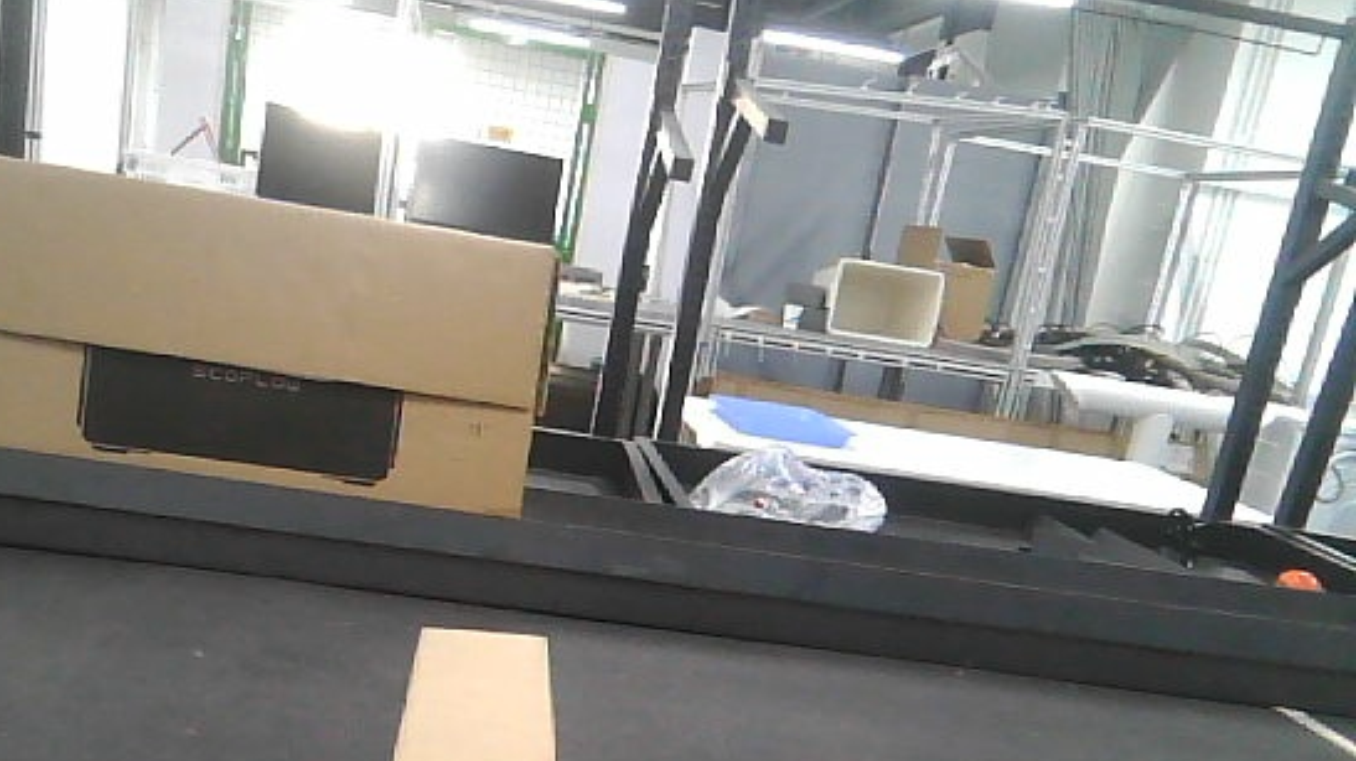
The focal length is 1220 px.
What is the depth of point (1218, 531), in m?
2.037
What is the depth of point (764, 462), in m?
1.873
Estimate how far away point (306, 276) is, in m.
0.960
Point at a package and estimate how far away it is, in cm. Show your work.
Pixel: (135, 321)
Edge pixels: (212, 471), (253, 199)
Size in the image = sqrt((253 - 212)**2 + (471 - 199)**2) = 275 px
Physical size ~ 21.7 cm
Distance from the camera = focal length * physical size / size in the image = 1220 * 21.7 / 275 = 96.3 cm
